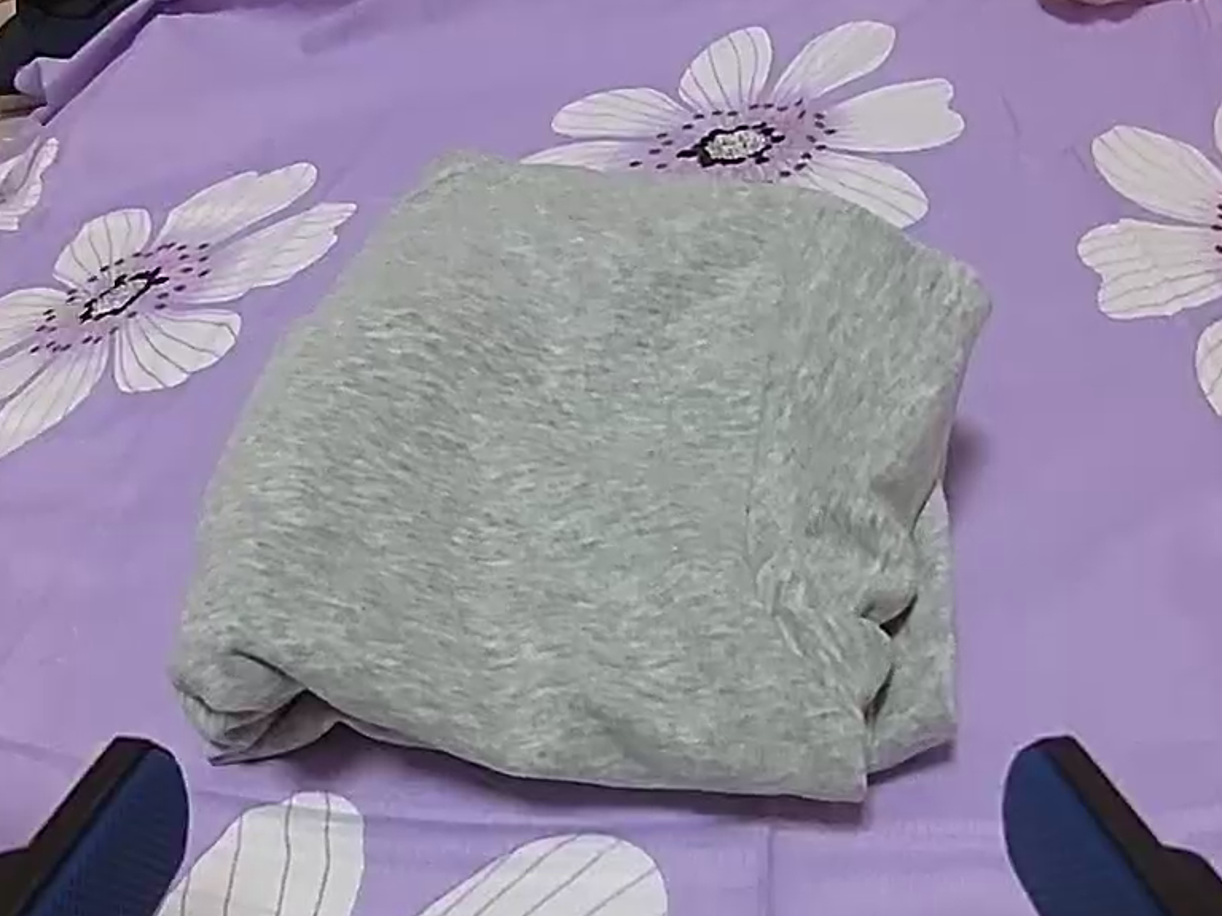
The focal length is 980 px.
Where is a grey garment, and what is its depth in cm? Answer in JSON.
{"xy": [588, 480], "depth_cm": 26.2}
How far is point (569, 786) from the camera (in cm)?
23.8
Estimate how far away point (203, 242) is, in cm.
50.1
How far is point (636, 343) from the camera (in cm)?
28.9
